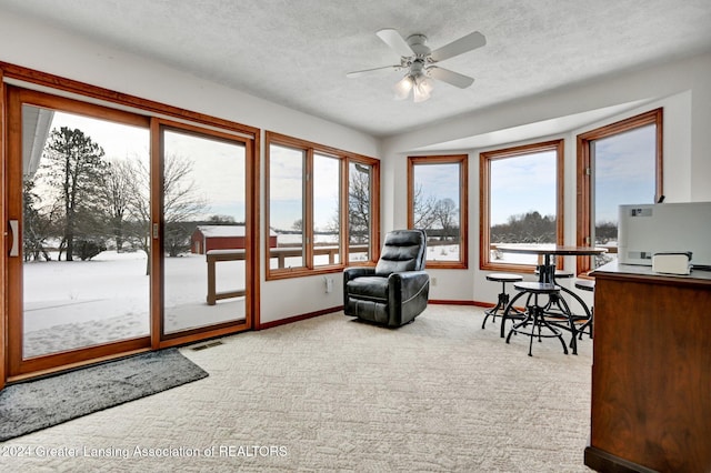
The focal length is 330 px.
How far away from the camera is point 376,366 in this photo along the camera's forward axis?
2689mm

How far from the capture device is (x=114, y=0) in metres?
2.17

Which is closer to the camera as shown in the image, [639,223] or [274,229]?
[639,223]

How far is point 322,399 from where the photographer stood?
217cm

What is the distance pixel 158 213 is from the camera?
3.04m

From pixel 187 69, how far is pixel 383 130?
2.76m

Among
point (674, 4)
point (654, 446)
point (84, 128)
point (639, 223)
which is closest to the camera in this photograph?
point (654, 446)

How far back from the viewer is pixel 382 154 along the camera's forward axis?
213 inches

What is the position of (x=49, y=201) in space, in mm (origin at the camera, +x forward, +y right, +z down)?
(2584, -2361, -270)

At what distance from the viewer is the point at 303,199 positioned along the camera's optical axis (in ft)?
14.4

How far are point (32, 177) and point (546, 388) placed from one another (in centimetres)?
403

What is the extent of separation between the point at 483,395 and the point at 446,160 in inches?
147

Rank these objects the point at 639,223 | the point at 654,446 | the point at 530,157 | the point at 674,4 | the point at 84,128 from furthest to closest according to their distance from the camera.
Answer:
the point at 530,157 > the point at 84,128 > the point at 674,4 > the point at 639,223 > the point at 654,446

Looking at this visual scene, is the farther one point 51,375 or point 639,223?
point 51,375

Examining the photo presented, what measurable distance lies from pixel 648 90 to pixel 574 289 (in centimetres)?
221

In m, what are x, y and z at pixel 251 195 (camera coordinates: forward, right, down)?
(3.73, -1.16, -0.45)

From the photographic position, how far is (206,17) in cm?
235

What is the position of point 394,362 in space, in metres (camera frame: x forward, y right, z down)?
(2.78, 0.33, 1.05)

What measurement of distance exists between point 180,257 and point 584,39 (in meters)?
3.94

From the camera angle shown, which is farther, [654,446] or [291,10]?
[291,10]

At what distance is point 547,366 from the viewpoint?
2697 millimetres

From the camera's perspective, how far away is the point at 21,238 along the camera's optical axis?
7.98ft

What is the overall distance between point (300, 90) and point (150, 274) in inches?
92.7
